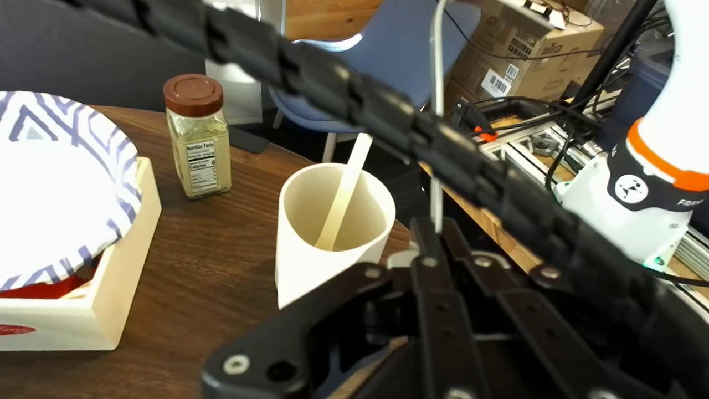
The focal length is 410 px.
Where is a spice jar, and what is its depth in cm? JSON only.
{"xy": [200, 149], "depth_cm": 34.7}
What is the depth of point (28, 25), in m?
1.122
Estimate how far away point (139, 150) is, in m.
0.419
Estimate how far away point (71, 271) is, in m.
0.251
